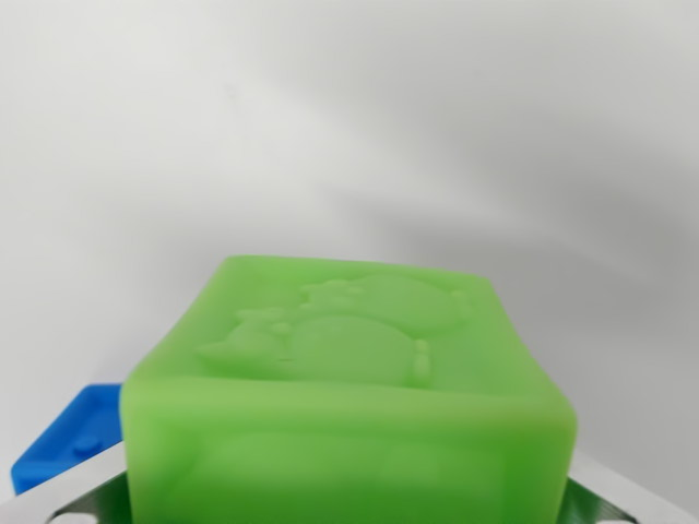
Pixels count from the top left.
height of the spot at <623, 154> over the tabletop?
0.000 meters

